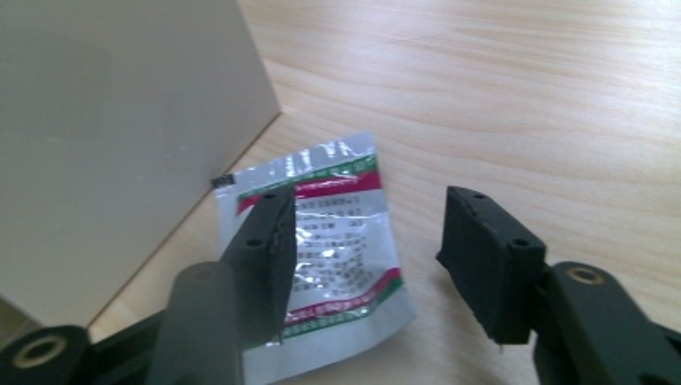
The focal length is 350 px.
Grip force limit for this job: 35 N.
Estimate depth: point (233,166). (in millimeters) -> around 161 millimeters
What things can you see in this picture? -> Printed silvery packet, pale upright panel, wood-grain surface, black gripper fingers
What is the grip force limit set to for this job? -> 35 N
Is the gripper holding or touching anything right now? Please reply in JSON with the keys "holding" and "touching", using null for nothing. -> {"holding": null, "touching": null}
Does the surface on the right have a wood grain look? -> Yes, light wood grain.
